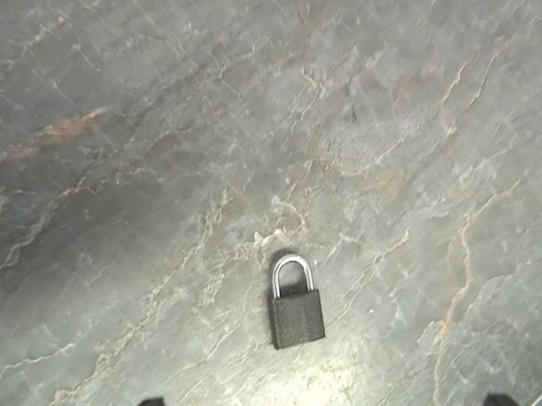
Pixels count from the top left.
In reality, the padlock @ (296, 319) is 3.0 centimeters wide.
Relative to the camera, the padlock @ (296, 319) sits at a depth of 25.5 centimeters.
